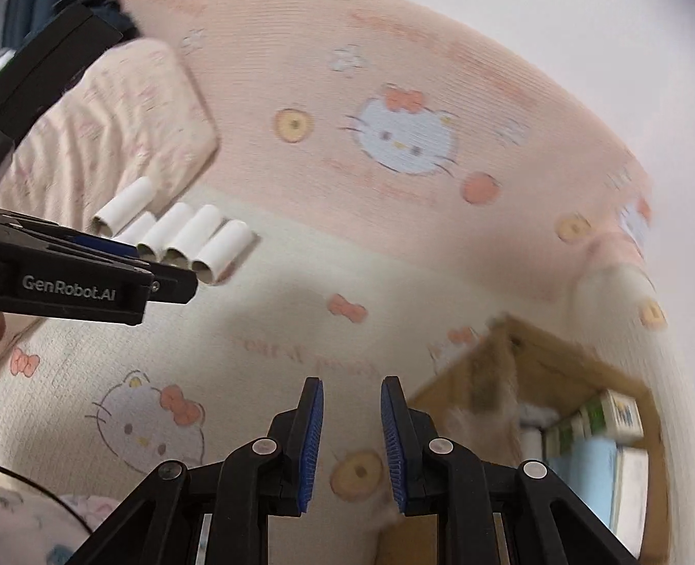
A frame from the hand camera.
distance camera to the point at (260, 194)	48.7 centimeters
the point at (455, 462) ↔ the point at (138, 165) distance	50.2 centimeters
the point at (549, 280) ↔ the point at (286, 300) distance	48.9 centimeters
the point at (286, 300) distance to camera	37.5 centimeters
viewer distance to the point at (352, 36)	38.4 centimeters
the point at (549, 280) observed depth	52.1 centimeters
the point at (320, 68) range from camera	42.0 centimeters
